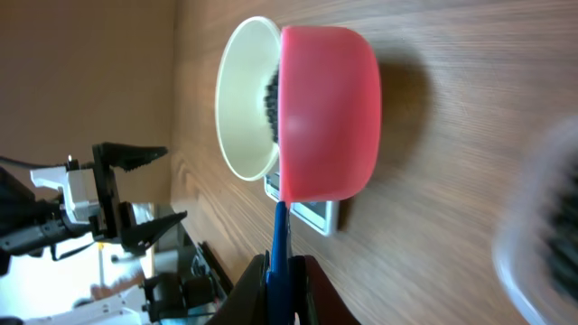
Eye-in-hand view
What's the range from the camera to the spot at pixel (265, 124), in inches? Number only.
15.4
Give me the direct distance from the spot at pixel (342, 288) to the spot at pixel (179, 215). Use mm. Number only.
222
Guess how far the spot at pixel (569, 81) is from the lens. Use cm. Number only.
17.6
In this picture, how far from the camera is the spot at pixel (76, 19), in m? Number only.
0.806
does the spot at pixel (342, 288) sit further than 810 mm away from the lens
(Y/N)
N
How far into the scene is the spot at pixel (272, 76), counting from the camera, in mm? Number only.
372
